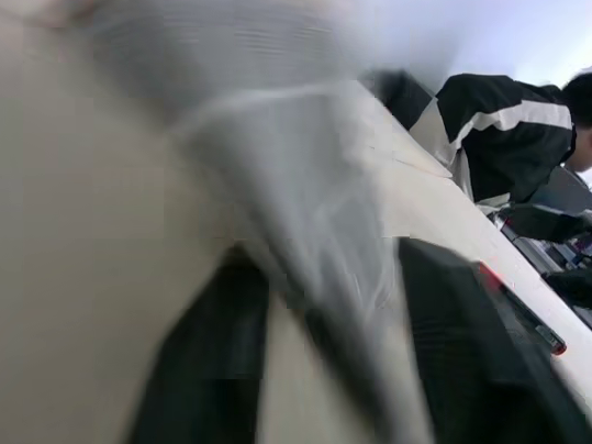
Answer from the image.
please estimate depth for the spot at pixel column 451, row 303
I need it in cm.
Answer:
Roughly 6.9 centimeters.
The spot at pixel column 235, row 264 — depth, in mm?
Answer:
That's 73 millimeters.
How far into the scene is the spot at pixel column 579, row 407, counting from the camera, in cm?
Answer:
Maybe 5.9 centimeters.
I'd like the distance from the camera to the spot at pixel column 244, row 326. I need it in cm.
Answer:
Close to 6.5 centimeters.
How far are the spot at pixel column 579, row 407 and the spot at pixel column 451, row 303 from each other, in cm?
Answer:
Close to 2.2 centimeters.
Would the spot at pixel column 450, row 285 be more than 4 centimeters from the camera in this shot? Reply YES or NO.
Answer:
YES
